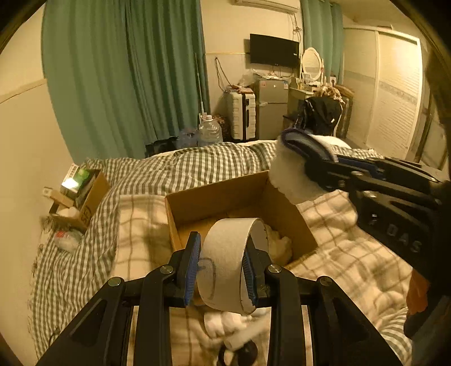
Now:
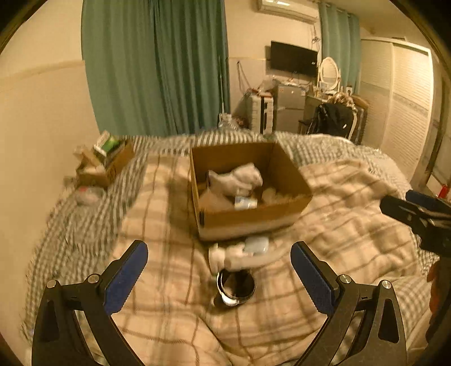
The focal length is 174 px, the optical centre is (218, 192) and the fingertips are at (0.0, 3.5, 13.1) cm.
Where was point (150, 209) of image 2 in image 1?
[132, 273]
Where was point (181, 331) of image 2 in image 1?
out of view
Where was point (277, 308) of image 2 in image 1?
out of view
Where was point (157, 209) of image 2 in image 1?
[139, 272]
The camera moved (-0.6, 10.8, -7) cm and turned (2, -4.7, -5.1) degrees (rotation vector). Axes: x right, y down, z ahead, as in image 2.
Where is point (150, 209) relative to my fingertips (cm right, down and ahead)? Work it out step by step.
Same point in image 1: (132, 273)
Lens distortion: too large to triangulate
Estimated depth: about 32.0 cm
Right of the camera: about -13.3 cm
Down from the camera: about 3.2 cm
From the fingertips = (right, down, depth) - fingertips = (-13.3, 3.2, 32.0) - (0.0, 3.5, 13.1) = (-13.3, -0.3, 18.9) cm
Would the fingertips close on that exact spot? no
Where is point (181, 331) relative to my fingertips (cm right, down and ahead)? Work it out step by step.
Same point in image 1: out of view, so can't triangulate
Estimated depth: about 16.5 cm
Right of the camera: about -4.8 cm
Down from the camera: about 17.7 cm
From the fingertips = (right, down, depth) - fingertips = (-4.8, 17.7, 16.5) - (0.0, 3.5, 13.1) = (-4.8, 14.2, 3.4) cm
Would the fingertips close on that exact spot? no
